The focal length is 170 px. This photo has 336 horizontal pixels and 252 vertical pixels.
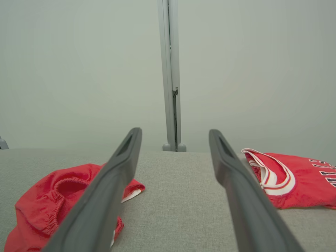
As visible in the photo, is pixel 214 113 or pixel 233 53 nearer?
pixel 233 53

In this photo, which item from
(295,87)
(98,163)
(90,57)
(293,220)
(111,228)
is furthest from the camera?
(90,57)

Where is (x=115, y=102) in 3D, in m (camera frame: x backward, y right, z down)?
(-0.764, -0.230, -0.103)

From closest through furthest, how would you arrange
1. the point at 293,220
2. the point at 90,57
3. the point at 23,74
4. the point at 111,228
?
the point at 111,228 → the point at 293,220 → the point at 90,57 → the point at 23,74

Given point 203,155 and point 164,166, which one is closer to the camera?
point 164,166

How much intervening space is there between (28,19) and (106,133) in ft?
1.863

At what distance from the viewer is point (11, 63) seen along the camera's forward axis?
79.5cm

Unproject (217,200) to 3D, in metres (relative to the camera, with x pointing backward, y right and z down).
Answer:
(-0.305, 0.090, 0.134)

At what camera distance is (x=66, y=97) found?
0.804 meters

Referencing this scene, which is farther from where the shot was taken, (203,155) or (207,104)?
(207,104)

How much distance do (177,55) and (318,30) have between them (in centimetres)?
48.2

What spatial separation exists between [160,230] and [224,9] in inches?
25.94

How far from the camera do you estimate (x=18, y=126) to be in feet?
3.060

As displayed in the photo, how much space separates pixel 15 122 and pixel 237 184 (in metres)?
1.202

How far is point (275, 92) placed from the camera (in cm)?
61.7

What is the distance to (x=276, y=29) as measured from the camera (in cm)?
54.4

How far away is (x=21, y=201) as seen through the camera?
0.819ft

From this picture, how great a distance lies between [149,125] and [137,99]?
0.408ft

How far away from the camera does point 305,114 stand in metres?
0.621

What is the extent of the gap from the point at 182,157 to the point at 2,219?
37.6 cm

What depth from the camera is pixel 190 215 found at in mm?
278

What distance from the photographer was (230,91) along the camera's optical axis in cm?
64.8

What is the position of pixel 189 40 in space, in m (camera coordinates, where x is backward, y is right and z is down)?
(-0.612, 0.078, -0.313)
